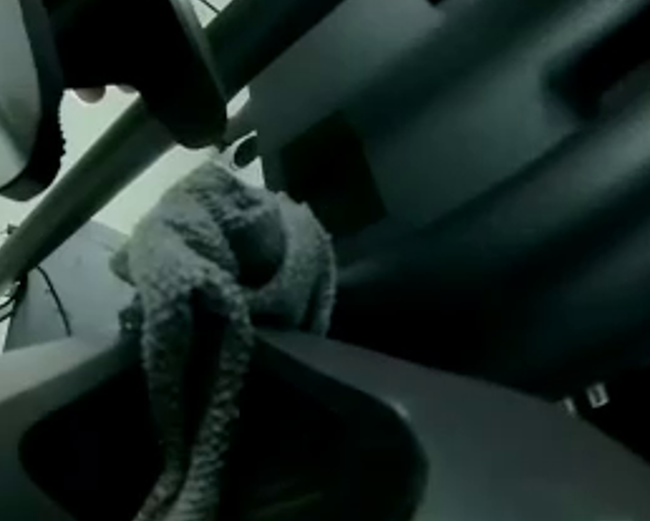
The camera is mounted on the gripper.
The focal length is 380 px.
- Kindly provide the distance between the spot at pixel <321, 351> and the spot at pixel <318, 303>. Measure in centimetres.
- My estimate is 2.7 centimetres.
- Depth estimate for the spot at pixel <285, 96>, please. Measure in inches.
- It's about 12.1 inches away.
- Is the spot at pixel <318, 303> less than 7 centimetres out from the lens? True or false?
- false
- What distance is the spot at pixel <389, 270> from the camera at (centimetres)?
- Approximately 21.6 centimetres.
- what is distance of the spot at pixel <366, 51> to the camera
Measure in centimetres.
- 26.9 centimetres or so.
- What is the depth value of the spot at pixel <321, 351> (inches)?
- 3.8 inches or so.
